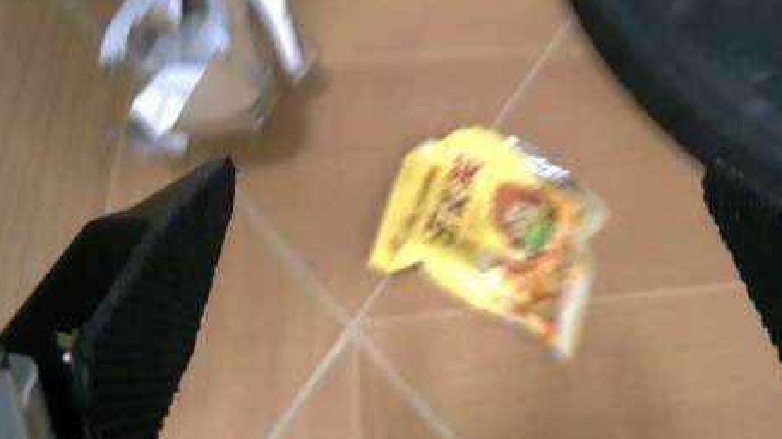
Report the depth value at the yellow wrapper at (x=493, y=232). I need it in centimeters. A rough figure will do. around 34 cm
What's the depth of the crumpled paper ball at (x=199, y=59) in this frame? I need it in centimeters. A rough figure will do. around 30 cm
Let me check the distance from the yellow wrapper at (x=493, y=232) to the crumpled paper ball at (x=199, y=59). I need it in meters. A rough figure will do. around 0.19 m
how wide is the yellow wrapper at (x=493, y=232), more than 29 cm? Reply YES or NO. NO
